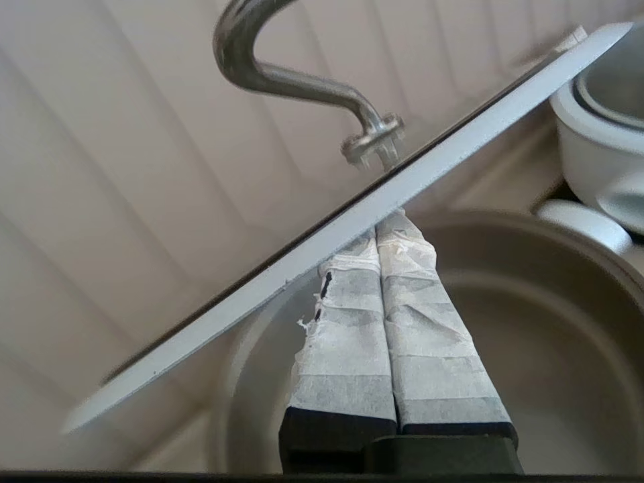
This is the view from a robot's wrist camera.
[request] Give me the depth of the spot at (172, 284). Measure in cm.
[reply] about 44.7cm
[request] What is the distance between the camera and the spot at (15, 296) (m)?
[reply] about 0.364m
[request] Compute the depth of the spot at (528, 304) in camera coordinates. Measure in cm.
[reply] about 39.3cm
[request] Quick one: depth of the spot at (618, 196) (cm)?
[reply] about 42.7cm
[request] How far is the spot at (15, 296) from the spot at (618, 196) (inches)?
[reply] about 22.0in
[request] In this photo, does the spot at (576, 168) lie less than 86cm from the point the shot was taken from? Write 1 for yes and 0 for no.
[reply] 1
